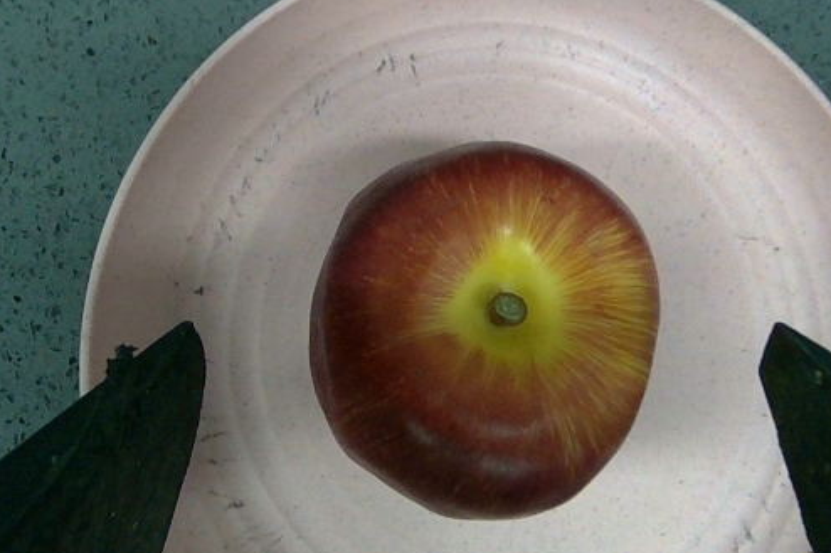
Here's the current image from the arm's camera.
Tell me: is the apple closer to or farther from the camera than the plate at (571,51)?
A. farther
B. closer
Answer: B.
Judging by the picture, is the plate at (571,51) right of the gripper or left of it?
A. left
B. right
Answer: B.
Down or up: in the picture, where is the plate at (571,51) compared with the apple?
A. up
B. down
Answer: A.
